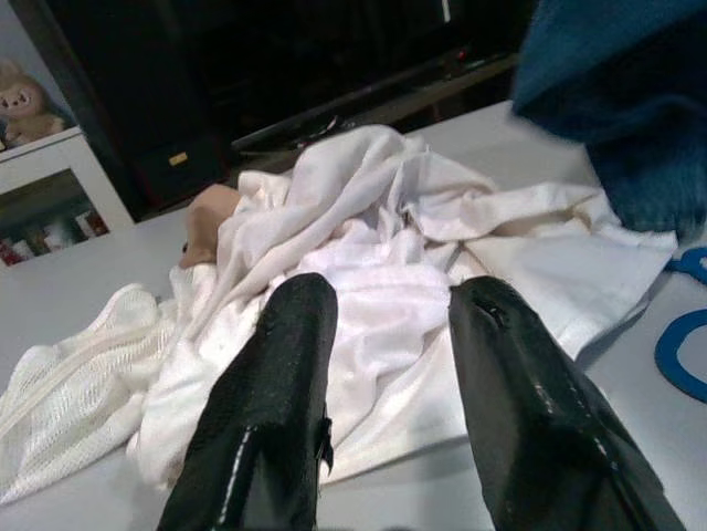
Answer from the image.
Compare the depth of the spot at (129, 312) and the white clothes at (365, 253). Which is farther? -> The spot at (129, 312)
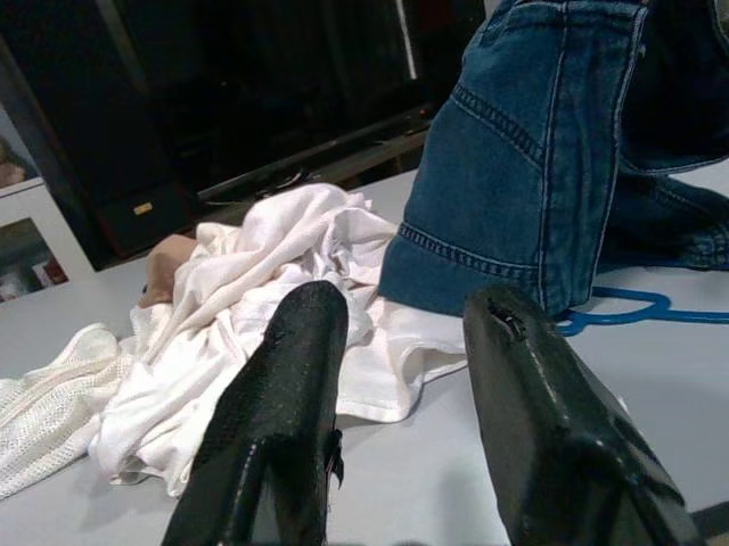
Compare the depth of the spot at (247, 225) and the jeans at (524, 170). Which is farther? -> The spot at (247, 225)
